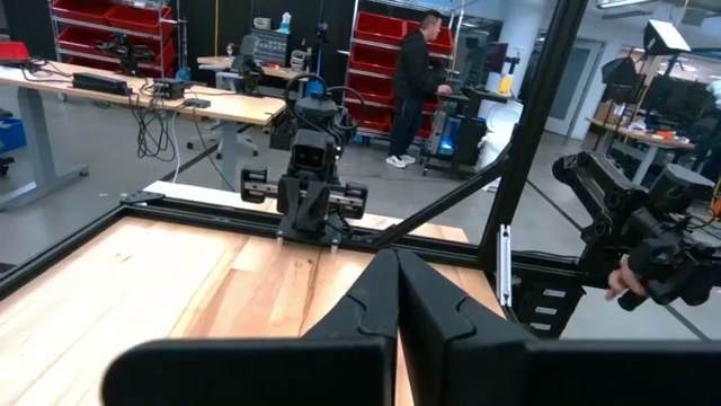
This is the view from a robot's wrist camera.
Operator: Seen from the camera, which is farther off, point (37, 114) or point (24, 300)? Reply in plain English.
Robot: Point (37, 114), I'd say.
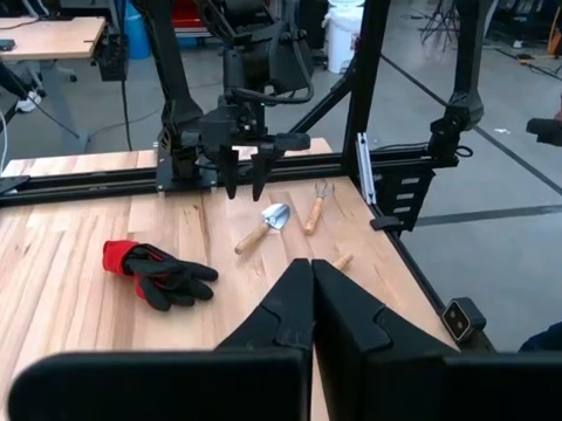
Operator: Seen from the camera, which is farther off, point (507, 229) or point (392, 294)? Reply in plain English.
Robot: Point (507, 229), I'd say.
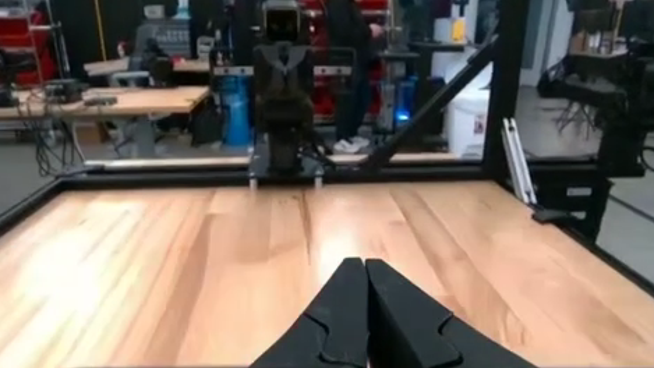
Operator: Seen from the camera, which is farther off, point (204, 133) or point (591, 294)? Reply in plain English.
Robot: Point (204, 133), I'd say.
